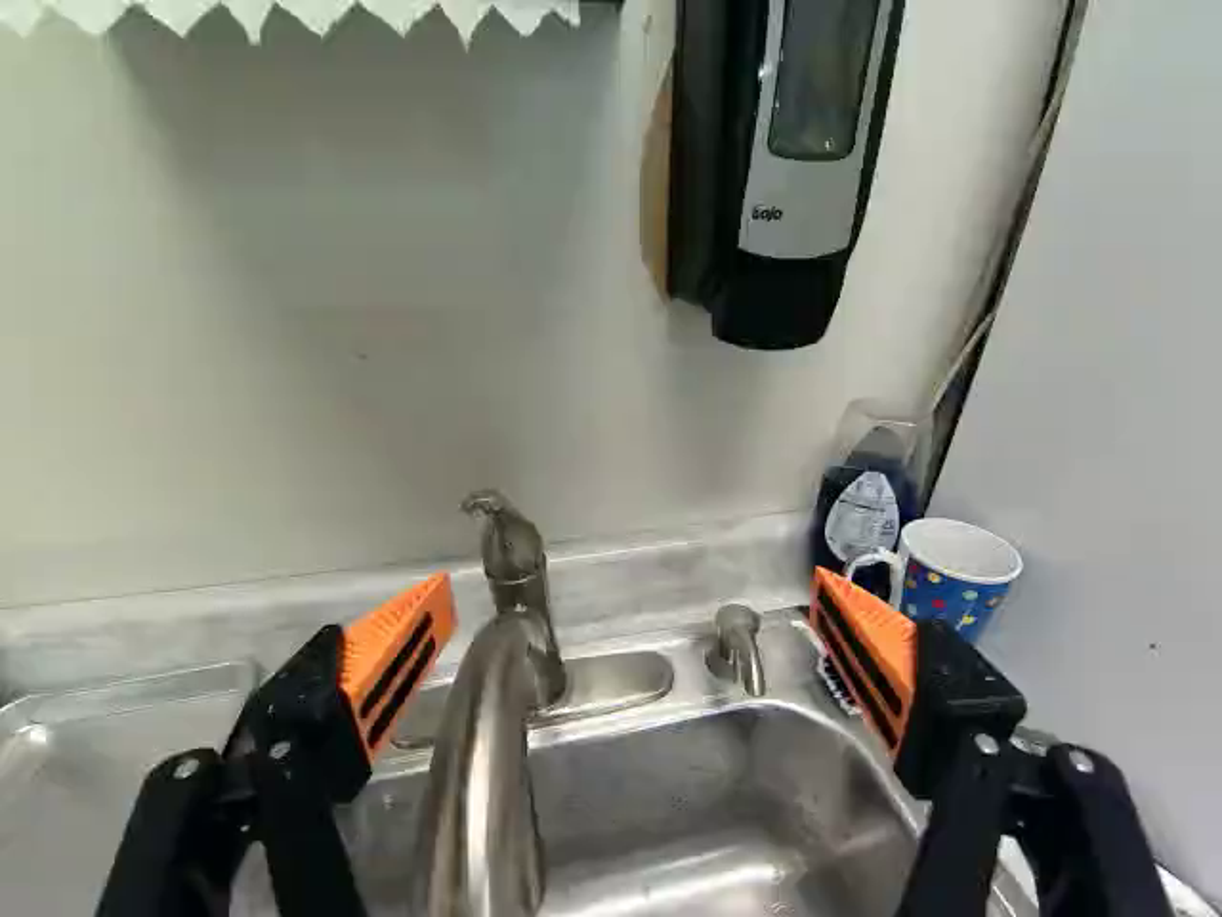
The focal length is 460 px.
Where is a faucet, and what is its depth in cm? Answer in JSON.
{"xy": [739, 619], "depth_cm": 43.2}
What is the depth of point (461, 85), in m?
0.290
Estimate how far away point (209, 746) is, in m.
0.390
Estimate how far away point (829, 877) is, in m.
0.421
